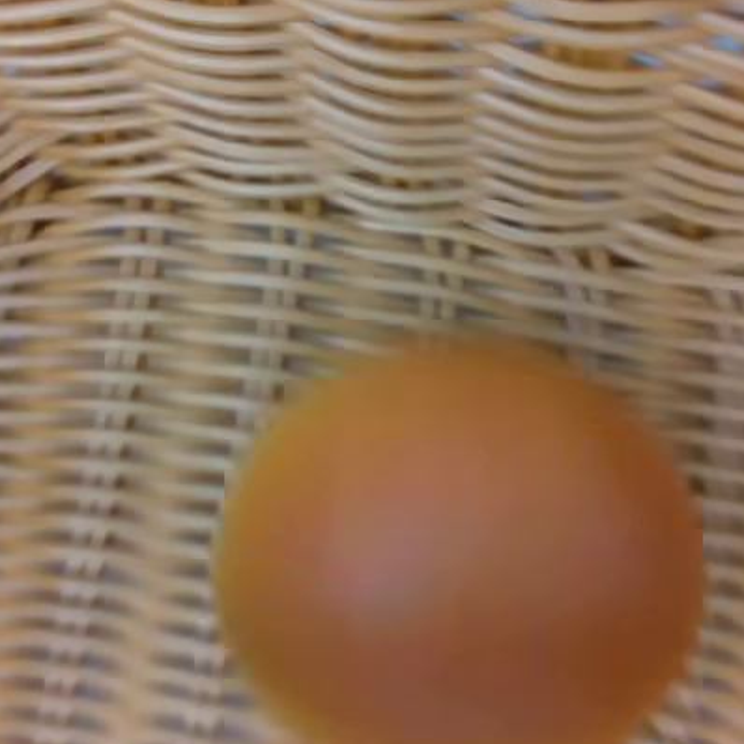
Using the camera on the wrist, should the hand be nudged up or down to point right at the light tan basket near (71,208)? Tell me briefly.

It's up.

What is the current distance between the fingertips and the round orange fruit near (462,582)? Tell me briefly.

3.1 cm.

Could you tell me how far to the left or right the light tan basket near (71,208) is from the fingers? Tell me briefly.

5.0 cm to the left, roughly.

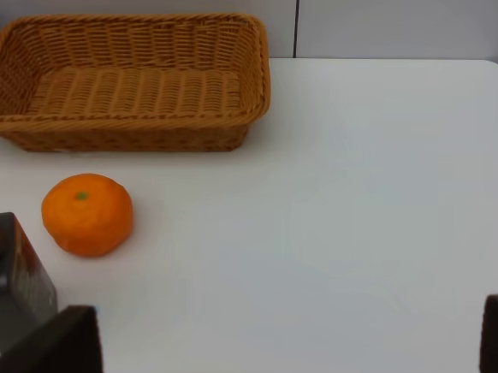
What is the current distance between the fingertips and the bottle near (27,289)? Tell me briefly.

29.2 cm.

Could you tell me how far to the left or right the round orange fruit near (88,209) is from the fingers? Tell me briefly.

15.6 cm to the left, roughly.

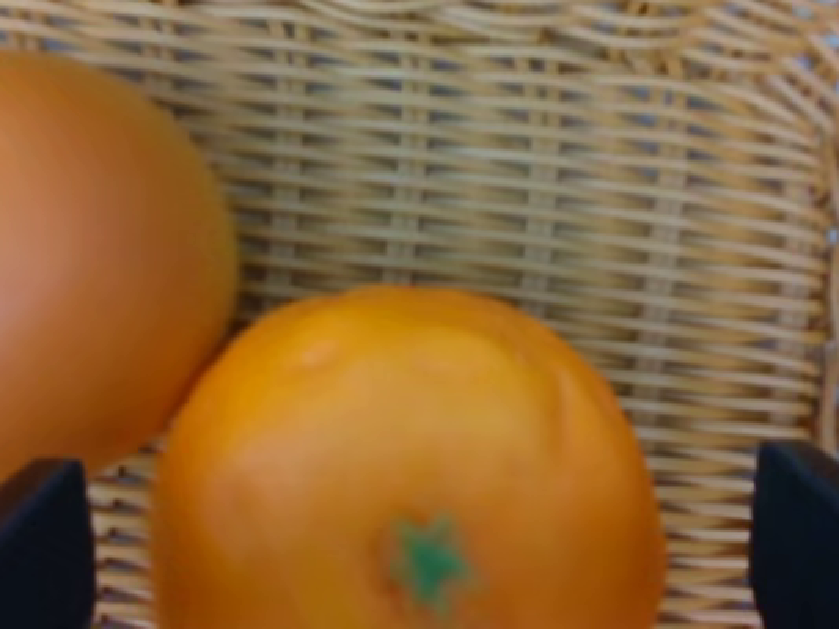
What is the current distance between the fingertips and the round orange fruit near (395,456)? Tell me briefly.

1.1 cm.

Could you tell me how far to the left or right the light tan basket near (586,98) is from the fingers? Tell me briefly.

3.6 cm to the right, roughly.

